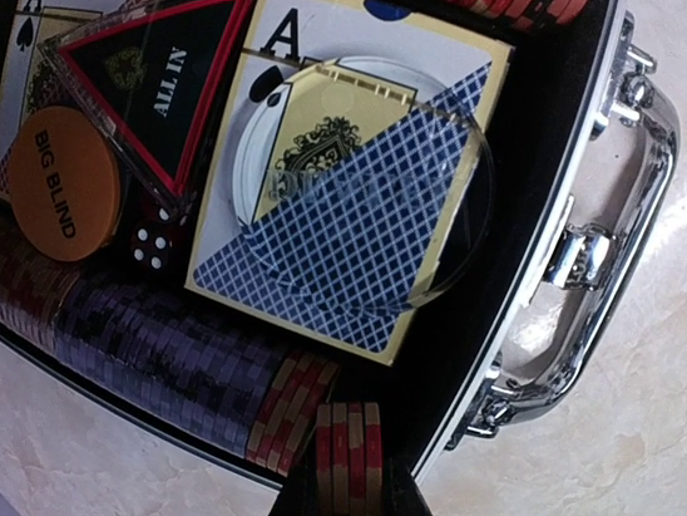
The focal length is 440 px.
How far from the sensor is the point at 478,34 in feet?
0.307

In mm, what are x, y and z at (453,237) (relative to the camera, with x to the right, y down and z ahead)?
(26, -5, 104)

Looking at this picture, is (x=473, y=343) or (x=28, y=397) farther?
(x=28, y=397)

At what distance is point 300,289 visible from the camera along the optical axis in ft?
0.373

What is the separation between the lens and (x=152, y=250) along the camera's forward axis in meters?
0.129

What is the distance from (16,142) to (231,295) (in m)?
0.089

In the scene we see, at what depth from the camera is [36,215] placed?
11.9 cm

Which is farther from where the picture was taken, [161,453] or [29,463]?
[29,463]

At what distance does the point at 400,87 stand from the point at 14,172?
4.86 inches

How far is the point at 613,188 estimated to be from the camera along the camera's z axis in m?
0.119

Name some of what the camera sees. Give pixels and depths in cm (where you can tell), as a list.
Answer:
- orange disc (60, 181): 11.4 cm
- black triangular marker (167, 74): 10.6 cm
- clear disc (441, 230)

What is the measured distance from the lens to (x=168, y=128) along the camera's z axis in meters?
0.111

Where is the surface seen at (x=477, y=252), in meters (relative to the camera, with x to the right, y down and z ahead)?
(0.032, -0.001, 0.103)

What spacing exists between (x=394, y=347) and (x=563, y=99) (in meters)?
0.076

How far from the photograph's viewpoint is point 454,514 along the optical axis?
0.163 metres

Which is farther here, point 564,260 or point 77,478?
point 77,478

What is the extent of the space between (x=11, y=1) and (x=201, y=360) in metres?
0.143

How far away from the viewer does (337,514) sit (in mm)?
75
